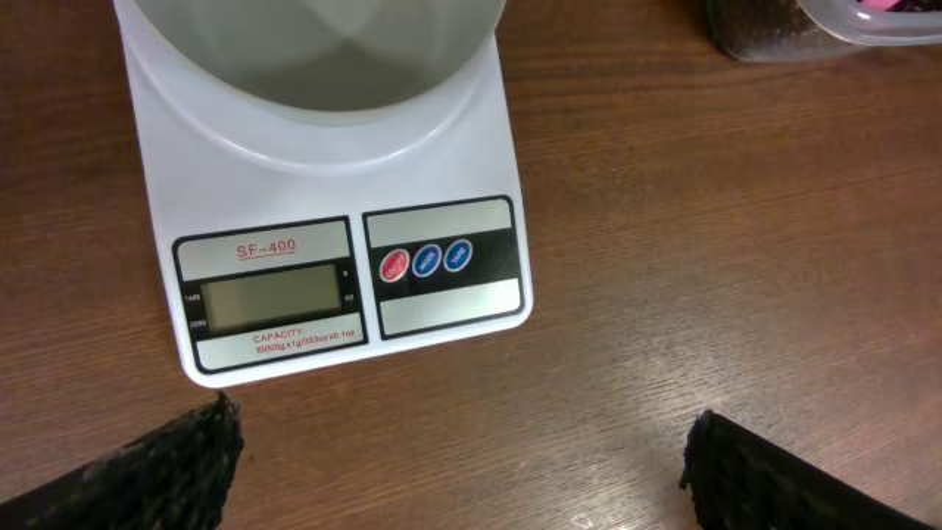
Q: Would shifting the scale at (x=345, y=256) to the right be the way to align it with the stationary gripper?
[1] No
[2] Yes
A: 2
Q: Can you tell me whether the blue MODE button at (x=459, y=251) is more than 26 centimetres from the gripper's fingertips in a straight line?
[1] Yes
[2] No
A: 2
